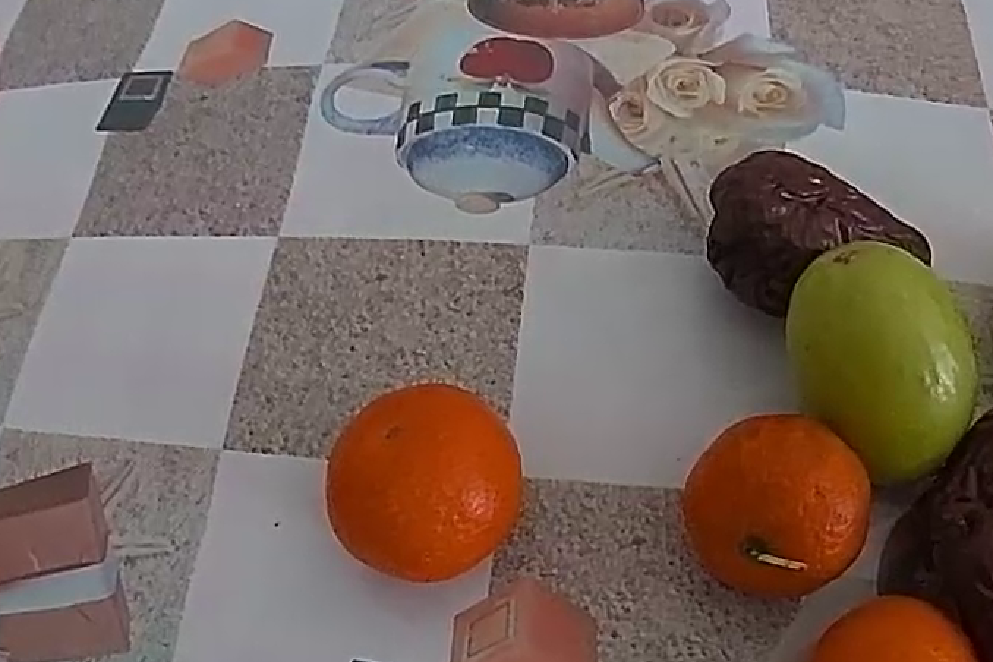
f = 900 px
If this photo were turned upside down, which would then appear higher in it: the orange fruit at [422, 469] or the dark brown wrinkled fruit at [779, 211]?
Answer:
the orange fruit
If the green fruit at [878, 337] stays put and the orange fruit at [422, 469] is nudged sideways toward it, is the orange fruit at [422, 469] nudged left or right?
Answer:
right
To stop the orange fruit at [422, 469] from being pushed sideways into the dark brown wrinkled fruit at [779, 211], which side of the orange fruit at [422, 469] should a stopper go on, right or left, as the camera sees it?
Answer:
right
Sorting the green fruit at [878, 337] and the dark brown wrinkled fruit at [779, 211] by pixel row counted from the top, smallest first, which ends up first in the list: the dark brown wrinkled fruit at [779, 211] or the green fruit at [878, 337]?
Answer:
the dark brown wrinkled fruit
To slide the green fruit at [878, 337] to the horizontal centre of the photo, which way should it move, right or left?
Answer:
left
